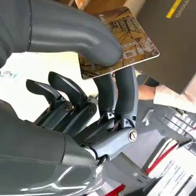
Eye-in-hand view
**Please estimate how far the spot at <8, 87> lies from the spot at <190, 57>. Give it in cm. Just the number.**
35.8

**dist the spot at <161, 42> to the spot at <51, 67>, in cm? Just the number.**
25.9

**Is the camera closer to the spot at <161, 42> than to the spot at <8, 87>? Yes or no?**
No.

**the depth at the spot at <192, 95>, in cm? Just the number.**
86.6

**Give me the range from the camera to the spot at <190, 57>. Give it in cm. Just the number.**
34.4

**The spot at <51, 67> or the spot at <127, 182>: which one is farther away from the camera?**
spot at <127, 182>

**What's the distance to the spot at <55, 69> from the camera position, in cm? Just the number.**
40.2

